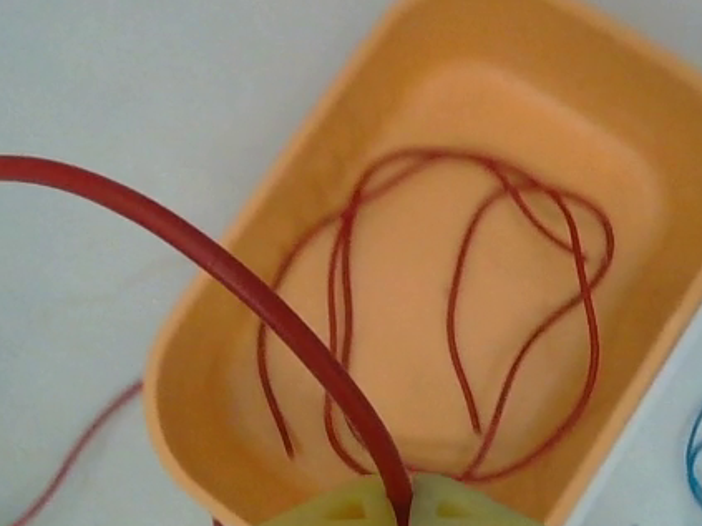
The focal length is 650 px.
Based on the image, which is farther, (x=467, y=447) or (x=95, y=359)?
(x=95, y=359)

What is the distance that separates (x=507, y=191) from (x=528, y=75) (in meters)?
0.06

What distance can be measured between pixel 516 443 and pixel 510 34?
0.604ft

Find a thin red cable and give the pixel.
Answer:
(199, 249)

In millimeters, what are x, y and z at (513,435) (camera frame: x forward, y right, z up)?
(290, 74, -78)

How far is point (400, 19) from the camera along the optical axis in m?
0.27

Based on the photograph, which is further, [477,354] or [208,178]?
[208,178]

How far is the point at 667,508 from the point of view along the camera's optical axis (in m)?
0.28

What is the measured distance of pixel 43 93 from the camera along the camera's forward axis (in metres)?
0.35

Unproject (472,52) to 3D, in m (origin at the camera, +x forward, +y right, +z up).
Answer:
(0.308, 0.058, 0.100)

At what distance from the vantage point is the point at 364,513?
0.262 ft

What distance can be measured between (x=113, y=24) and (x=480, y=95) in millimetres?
194

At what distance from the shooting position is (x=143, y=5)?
350 mm

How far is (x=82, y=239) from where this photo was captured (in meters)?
0.33

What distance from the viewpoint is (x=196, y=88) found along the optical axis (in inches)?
13.34

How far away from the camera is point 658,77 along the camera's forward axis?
258mm

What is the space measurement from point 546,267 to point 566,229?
0.02 metres

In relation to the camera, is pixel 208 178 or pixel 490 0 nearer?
pixel 490 0
